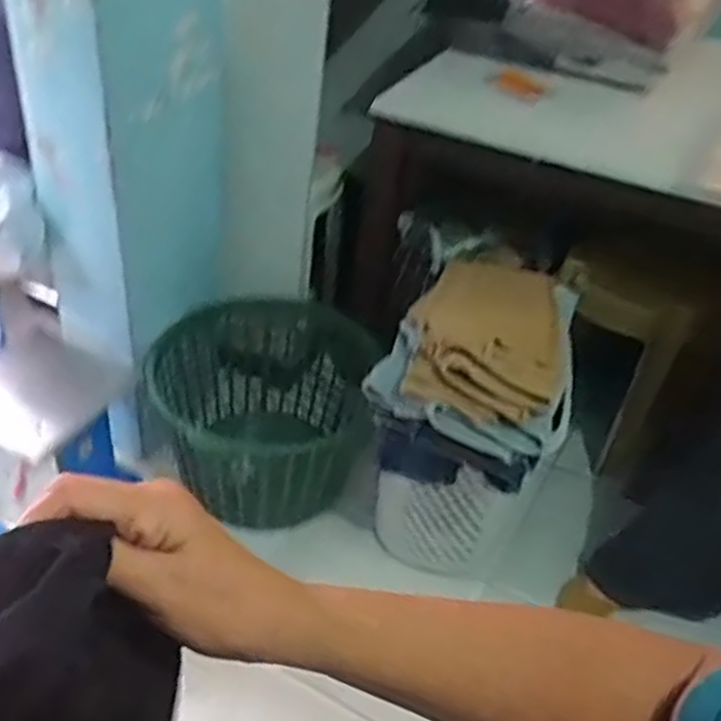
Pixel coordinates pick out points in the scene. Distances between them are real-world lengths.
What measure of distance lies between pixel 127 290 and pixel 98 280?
0.215 ft

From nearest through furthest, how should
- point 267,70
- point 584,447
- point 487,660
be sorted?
point 487,660 → point 267,70 → point 584,447

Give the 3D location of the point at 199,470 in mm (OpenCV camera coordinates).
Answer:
(-331, 227, 1586)

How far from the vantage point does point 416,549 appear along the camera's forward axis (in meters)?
1.577

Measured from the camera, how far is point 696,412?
65.20 inches

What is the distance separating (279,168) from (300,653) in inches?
56.64

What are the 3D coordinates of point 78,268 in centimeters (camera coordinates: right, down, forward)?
(-54.7, -17.6, 150.8)

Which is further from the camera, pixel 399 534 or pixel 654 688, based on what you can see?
pixel 399 534

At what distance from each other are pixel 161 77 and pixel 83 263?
37.2 centimetres

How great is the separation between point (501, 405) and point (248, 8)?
2.558 feet

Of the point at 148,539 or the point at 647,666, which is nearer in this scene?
the point at 148,539

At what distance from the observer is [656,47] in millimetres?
1667

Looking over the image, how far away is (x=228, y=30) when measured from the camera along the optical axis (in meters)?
1.412

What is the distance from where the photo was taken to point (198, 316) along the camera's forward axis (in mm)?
1678

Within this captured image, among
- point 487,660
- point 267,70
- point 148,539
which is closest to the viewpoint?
point 148,539

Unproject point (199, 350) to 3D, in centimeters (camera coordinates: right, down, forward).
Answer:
(-35.4, -1.8, 171.6)

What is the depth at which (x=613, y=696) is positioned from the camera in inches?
13.36

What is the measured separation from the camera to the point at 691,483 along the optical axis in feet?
5.599

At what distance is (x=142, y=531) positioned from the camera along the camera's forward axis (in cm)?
28.5

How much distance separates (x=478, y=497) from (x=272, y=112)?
31.91 inches

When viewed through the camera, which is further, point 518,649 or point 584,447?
point 584,447

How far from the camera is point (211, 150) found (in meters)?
1.532

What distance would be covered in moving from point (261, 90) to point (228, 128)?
8.8 centimetres
